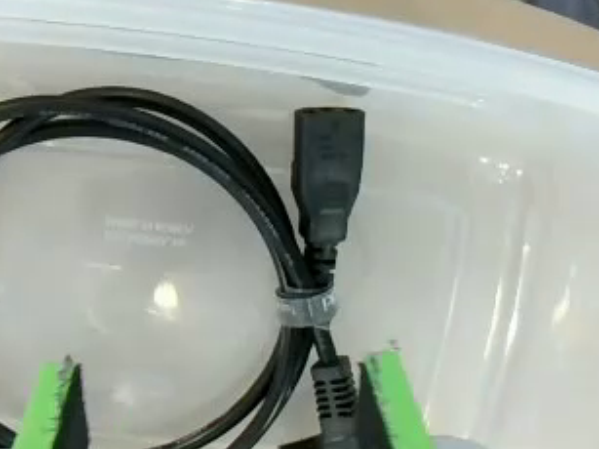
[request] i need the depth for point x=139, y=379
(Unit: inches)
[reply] 10.3 in.
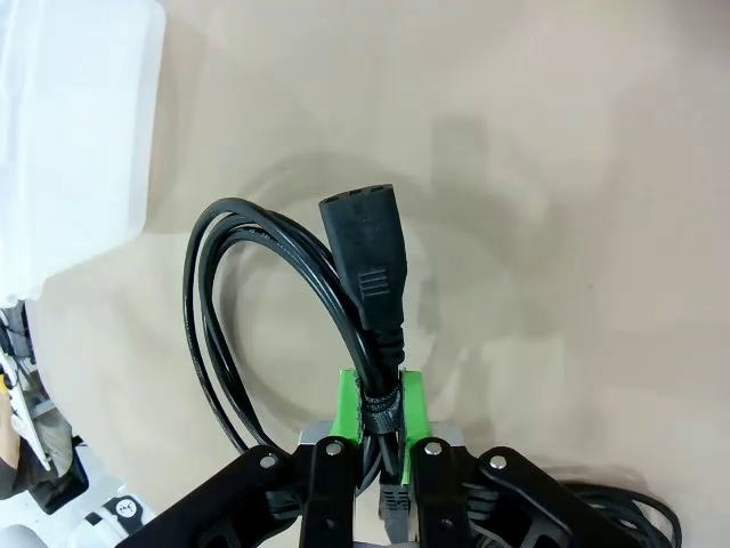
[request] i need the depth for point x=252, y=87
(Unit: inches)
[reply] 7.8 in.
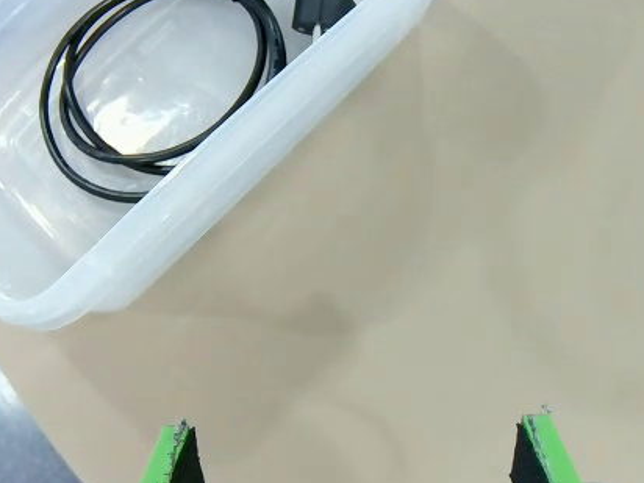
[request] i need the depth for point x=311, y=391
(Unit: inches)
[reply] 12.2 in.
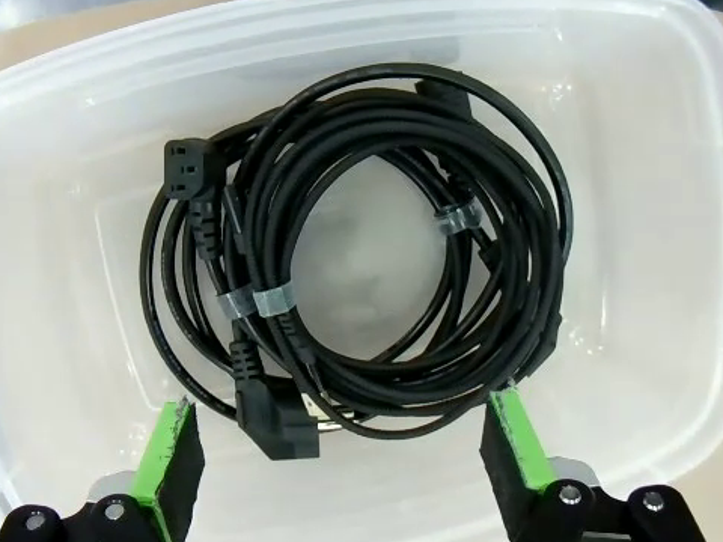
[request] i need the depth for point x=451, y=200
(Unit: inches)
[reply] 10.1 in.
